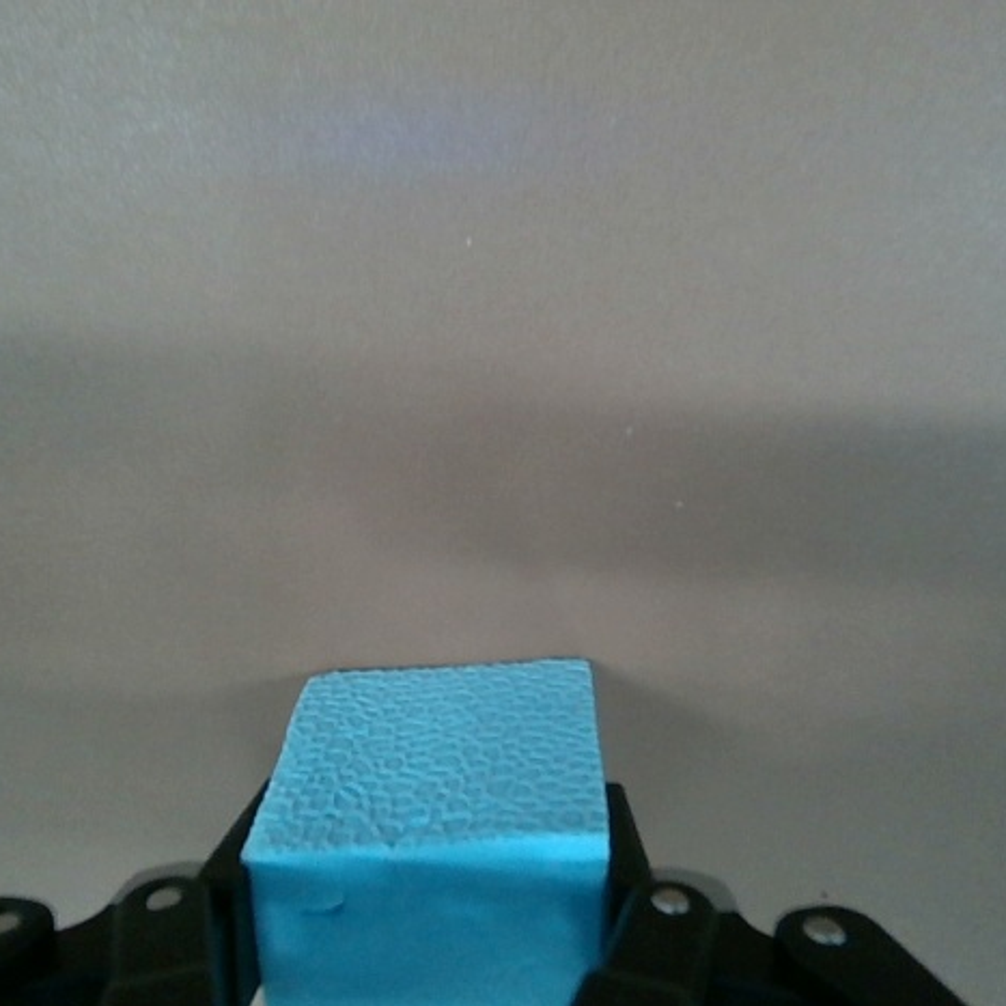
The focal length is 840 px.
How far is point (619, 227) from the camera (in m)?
0.150
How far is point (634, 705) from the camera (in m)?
0.176
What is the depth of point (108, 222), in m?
0.153
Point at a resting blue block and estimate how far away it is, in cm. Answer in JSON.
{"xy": [427, 845], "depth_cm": 12.3}
